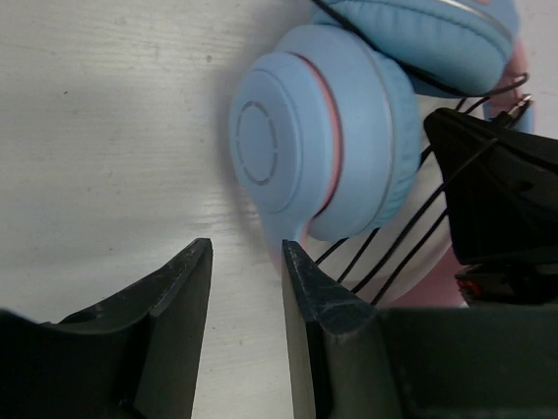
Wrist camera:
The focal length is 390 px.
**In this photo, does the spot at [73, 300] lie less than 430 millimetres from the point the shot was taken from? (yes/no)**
Yes.

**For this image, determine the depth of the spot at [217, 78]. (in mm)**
186 millimetres.

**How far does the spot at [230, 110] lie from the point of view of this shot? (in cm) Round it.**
17 centimetres.

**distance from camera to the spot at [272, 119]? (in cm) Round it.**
15 centimetres.

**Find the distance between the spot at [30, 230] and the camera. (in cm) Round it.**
17 centimetres.

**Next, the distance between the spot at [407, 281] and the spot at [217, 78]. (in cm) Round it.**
19 centimetres.

